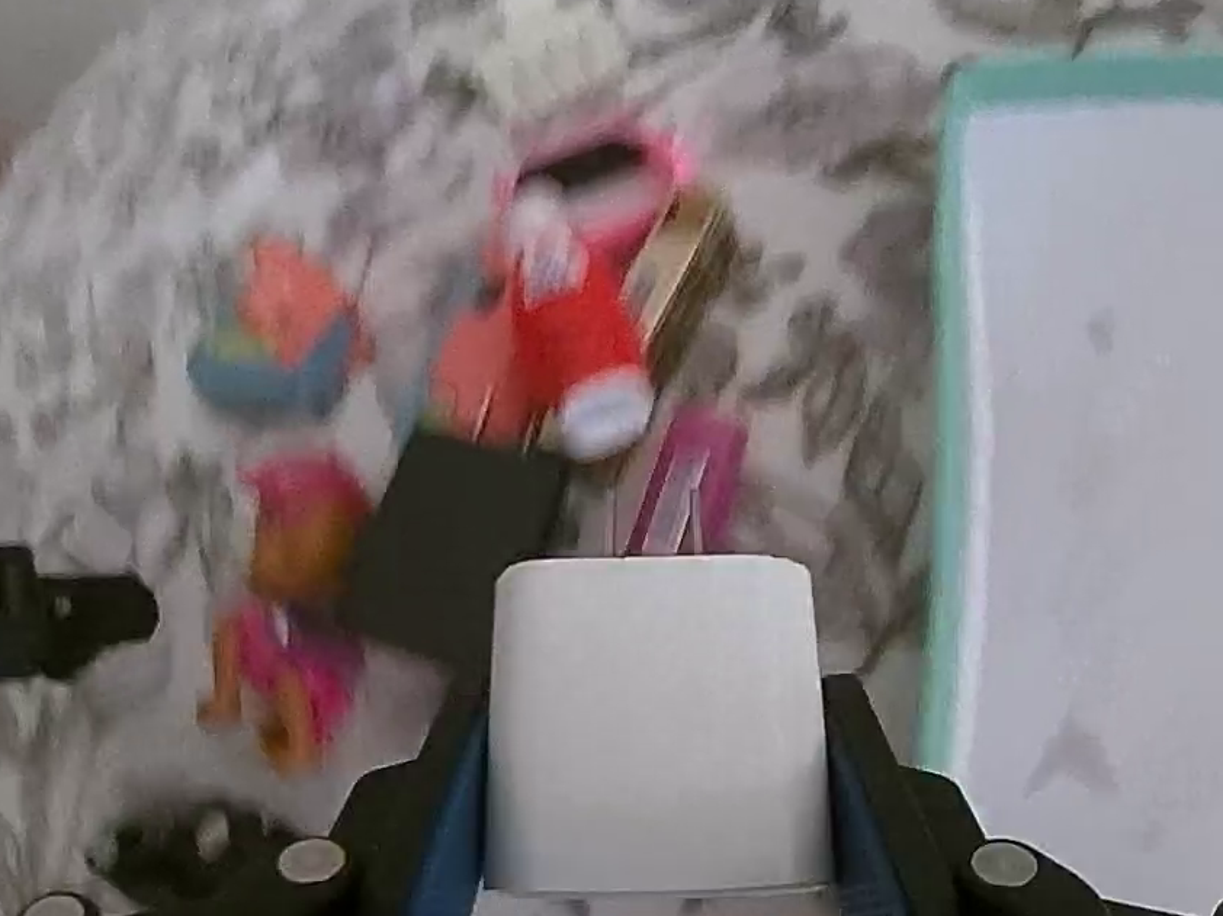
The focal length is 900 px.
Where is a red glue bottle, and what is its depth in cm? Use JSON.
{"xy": [577, 349], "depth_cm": 19.0}
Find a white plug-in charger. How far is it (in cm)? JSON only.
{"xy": [658, 690], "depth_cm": 10.7}
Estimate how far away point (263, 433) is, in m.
0.281
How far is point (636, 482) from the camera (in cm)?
21.6
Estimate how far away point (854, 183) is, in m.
0.237
